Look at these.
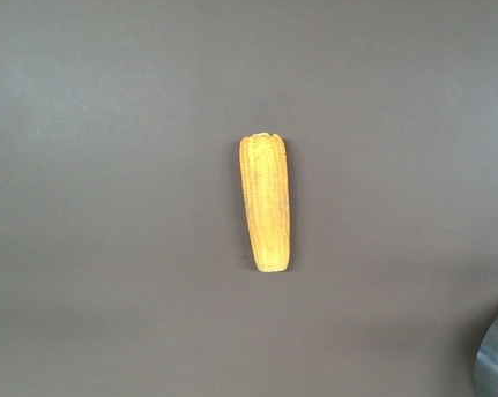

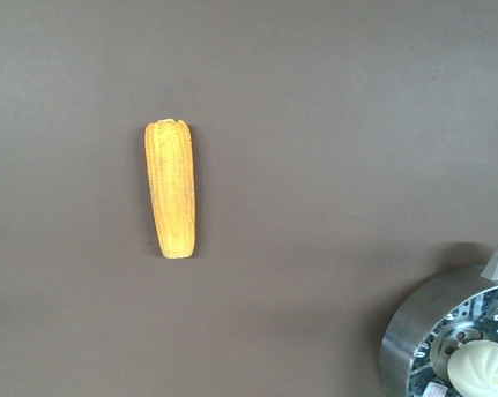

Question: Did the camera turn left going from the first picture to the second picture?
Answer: no

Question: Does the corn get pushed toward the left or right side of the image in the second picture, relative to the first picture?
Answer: left

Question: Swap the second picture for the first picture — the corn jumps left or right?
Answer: right

